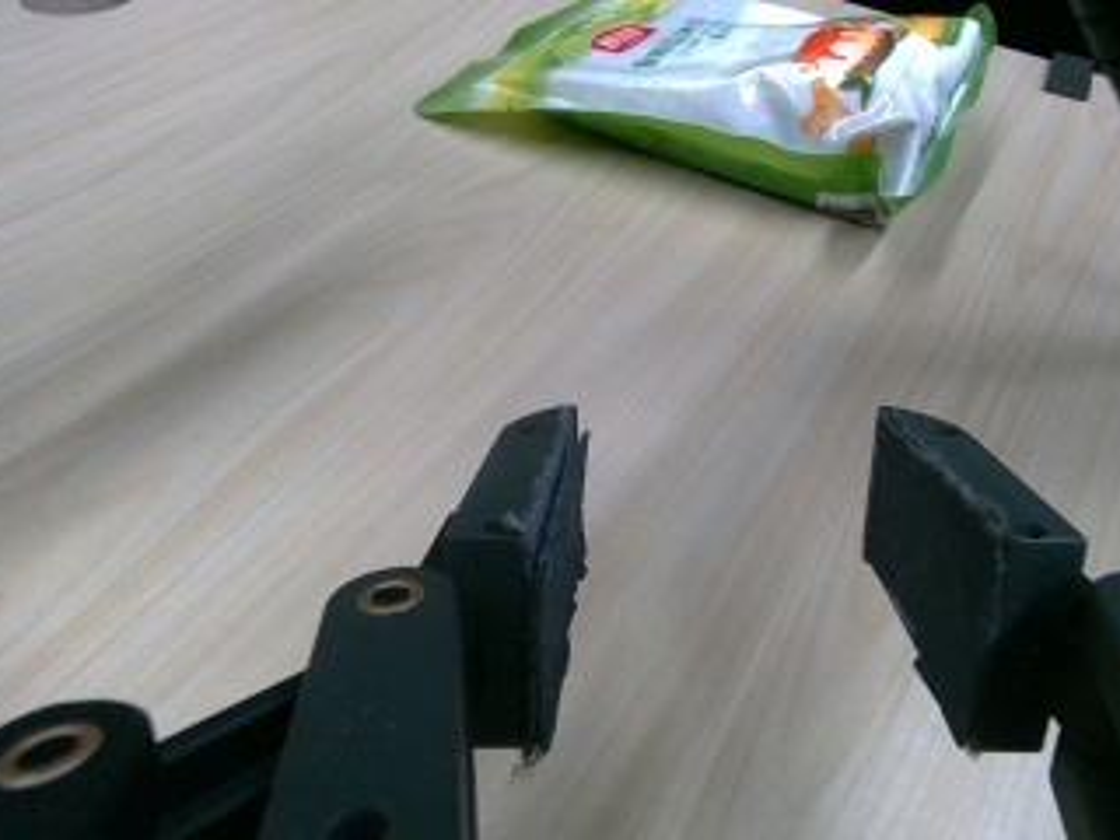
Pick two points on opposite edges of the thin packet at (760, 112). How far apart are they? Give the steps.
Real span ≈ 21.5 cm
Edge pixels: (418, 107), (960, 115)
Span in pixels = √((960 - 418)² + (115 - 107)²) = 542 px
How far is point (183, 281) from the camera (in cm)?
23.8
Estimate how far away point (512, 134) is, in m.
0.306
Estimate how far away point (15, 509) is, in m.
0.183
